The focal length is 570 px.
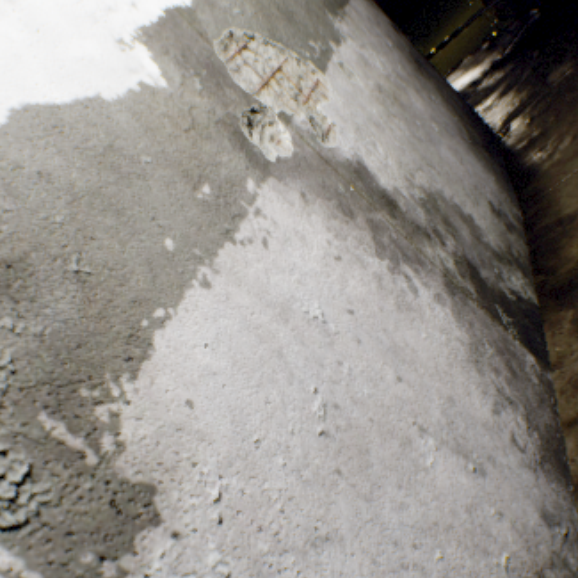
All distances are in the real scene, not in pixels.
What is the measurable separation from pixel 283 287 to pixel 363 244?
1.50ft

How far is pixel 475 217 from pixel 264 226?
4.68 feet

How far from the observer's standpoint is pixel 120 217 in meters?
1.04

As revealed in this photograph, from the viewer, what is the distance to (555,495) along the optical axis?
1596 millimetres

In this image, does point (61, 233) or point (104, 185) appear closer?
point (61, 233)

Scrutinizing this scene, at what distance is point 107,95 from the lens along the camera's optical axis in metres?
1.21

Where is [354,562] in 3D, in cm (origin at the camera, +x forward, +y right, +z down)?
(97, 11, 48)

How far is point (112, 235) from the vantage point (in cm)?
101

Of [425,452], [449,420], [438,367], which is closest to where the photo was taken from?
[425,452]

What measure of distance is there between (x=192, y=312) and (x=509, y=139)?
3334 mm

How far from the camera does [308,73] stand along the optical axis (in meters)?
2.08

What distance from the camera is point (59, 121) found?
1.07m

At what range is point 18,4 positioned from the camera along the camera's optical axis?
3.77 ft

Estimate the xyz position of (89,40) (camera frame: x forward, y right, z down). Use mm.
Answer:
(1265, -435, -537)

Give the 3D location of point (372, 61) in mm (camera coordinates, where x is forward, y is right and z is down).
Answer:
(2721, 383, -1044)

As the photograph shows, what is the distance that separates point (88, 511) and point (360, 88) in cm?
208

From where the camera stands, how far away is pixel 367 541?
102cm

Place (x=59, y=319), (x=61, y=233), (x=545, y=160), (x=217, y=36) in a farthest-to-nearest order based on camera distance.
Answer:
(x=545, y=160)
(x=217, y=36)
(x=61, y=233)
(x=59, y=319)

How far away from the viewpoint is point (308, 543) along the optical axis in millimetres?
929

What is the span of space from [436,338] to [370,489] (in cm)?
65

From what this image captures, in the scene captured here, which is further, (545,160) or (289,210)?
(545,160)

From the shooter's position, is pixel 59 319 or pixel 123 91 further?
pixel 123 91

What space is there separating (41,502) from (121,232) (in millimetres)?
502
